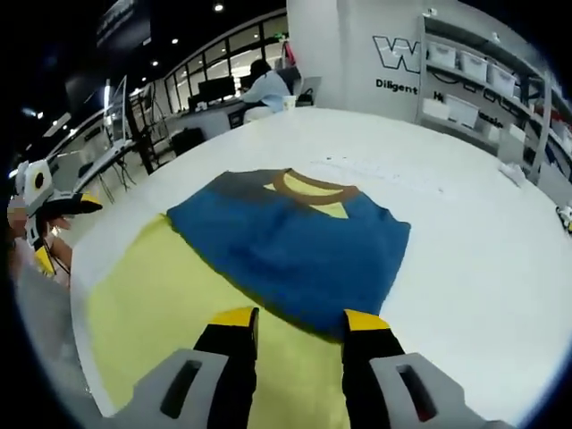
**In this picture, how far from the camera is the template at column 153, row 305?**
Roughly 0.154 m

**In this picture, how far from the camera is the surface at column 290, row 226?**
Roughly 0.222 m

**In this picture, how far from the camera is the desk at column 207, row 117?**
Roughly 1.825 m

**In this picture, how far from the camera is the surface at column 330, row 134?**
Roughly 0.488 m

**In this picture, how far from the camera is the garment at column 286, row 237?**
Roughly 0.210 m

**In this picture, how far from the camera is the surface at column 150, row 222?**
Roughly 0.247 m

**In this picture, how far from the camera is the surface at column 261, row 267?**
Roughly 0.181 m

